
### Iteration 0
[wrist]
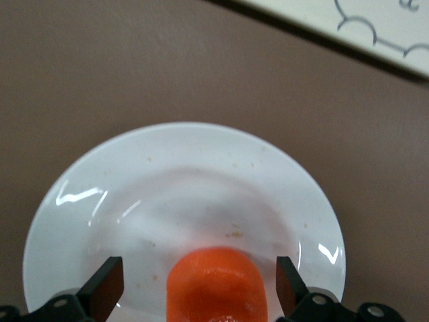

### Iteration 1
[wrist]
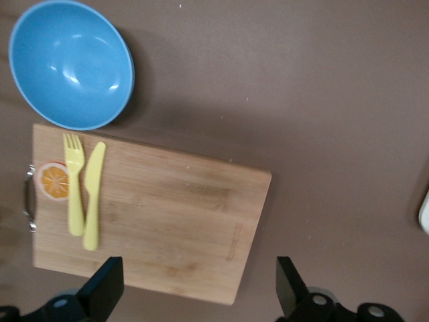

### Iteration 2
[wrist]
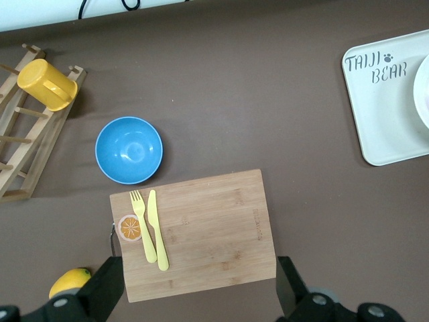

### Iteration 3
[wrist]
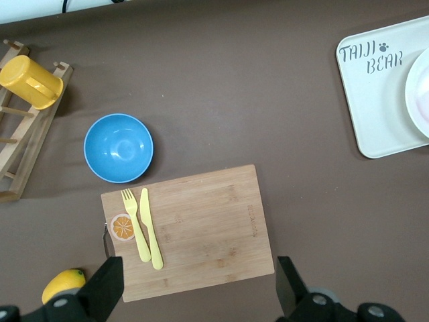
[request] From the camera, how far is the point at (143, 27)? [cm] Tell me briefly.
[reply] Roughly 54.9 cm.
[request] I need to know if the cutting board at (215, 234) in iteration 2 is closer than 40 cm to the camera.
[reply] No.
